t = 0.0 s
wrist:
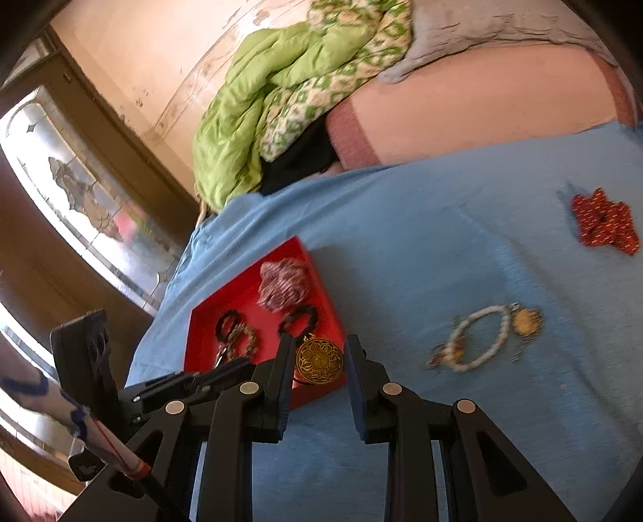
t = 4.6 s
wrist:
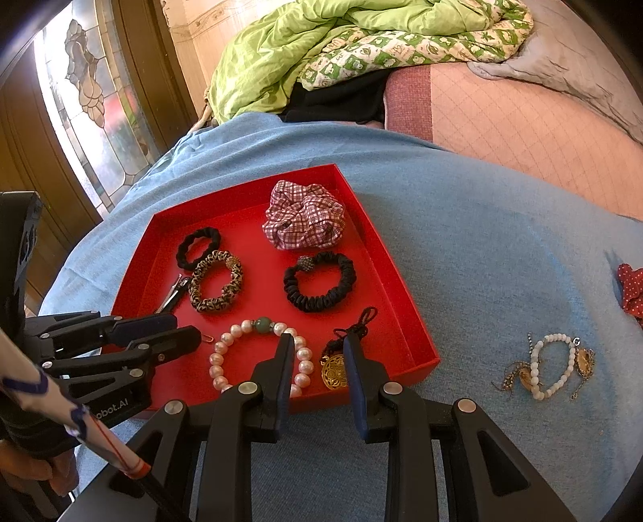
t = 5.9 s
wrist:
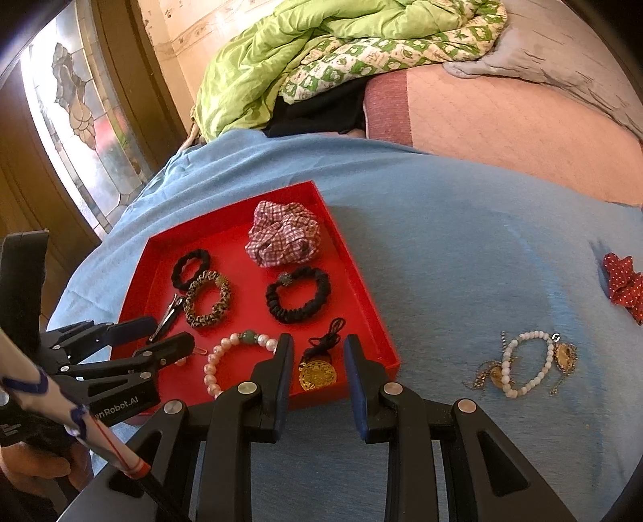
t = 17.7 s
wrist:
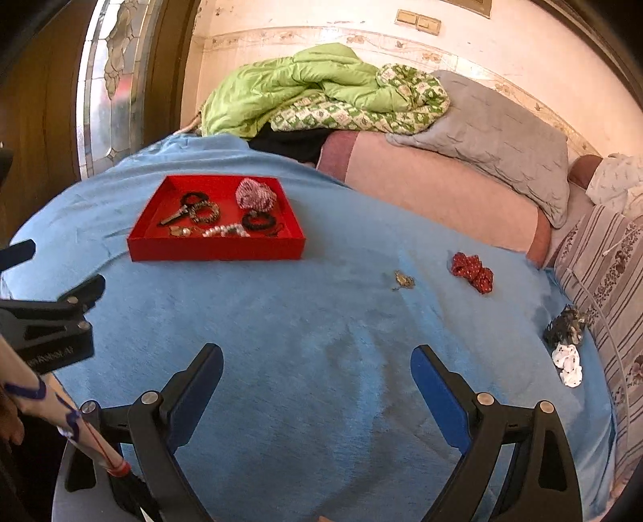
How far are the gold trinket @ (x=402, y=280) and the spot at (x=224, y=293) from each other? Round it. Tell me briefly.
About 0.25 m.

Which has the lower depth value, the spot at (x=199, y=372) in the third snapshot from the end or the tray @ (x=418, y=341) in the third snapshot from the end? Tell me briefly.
The tray @ (x=418, y=341) in the third snapshot from the end is closer.

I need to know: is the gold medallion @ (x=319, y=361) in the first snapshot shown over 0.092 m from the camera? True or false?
true

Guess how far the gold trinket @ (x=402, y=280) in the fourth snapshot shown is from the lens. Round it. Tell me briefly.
The depth is 0.35 m.

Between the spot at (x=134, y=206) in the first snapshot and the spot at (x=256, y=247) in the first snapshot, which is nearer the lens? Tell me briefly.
The spot at (x=256, y=247) in the first snapshot is closer to the camera.

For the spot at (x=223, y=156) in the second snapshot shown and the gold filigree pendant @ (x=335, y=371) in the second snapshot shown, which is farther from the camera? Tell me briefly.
The spot at (x=223, y=156) in the second snapshot shown is the farther one.

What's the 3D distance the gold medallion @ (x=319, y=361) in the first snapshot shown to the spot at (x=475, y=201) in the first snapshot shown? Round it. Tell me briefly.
Close to 0.29 m.

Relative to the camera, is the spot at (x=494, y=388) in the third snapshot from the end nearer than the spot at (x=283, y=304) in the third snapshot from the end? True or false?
true

